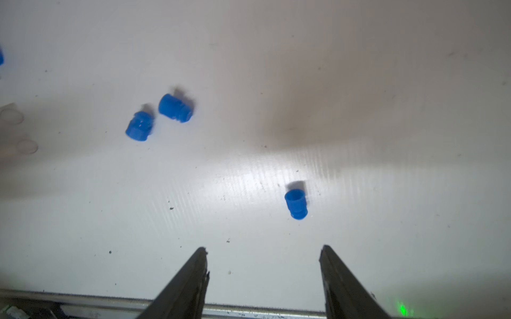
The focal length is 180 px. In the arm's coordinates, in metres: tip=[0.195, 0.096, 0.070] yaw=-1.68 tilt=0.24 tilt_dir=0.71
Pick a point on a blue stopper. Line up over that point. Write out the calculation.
Blue stopper: at (295, 196)
Spot straight below the gripper: (274, 194)
Error right in the image ≈ 0.018 m
Error up in the image ≈ 0.005 m
Image right, in the arm's axes = (cos(yaw), sin(yaw)) = (cos(-1.68), sin(-1.68)) = (-0.109, -0.994)
Image up, in the arm's axes = (-sin(yaw), cos(yaw)) = (0.994, -0.109)
Move = error right × image right + error up × image up = 0.018 × (-0.109, -0.994) + 0.005 × (0.994, -0.109) = (0.003, -0.018) m
New position = tip + move = (0.195, 0.096) + (0.003, -0.018) = (0.198, 0.078) m
Distance to move = √(0.003² + (-0.018)²) = 0.018 m
Lined up before moving (within 0.02 m)? 0.018 < 0.02, so yes
